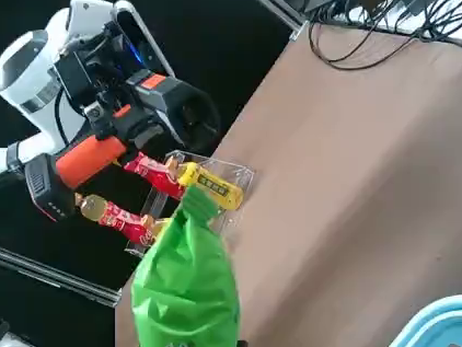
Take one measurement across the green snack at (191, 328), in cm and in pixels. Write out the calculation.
Real size ≈ 2.9 cm
Endpoints: (137, 328), (238, 328)
Apparent size = 238 - 137 = 101 px
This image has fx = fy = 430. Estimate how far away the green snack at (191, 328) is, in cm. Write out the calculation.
Depth = focal length * real size / apparent size = 430 * 2.9 / 101 = 12.3 cm
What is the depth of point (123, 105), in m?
0.434
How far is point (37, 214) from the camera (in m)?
1.431
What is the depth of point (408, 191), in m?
0.672
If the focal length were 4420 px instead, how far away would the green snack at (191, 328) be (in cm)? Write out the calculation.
Depth = focal length * real size / apparent size = 4420 * 2.9 / 101 = 126.9 cm
